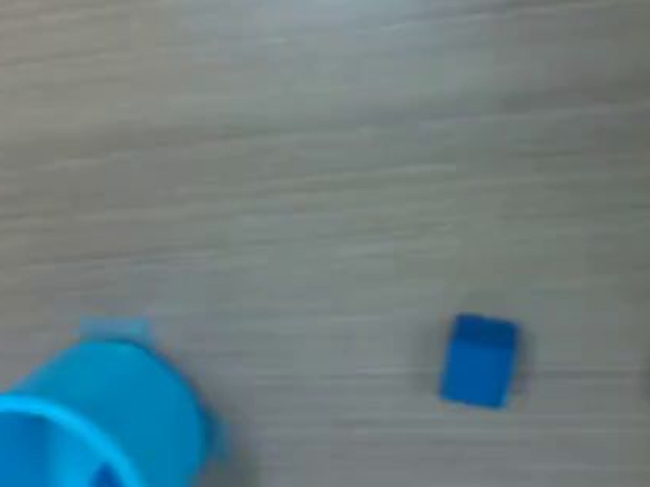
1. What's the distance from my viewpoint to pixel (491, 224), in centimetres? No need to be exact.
37 cm
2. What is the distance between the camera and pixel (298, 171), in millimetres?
379 mm
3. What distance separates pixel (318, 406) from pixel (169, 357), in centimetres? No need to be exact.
7 cm
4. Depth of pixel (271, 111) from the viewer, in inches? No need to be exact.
15 in
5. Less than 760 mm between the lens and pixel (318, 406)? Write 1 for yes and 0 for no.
1
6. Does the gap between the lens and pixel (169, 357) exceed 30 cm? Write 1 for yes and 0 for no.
1
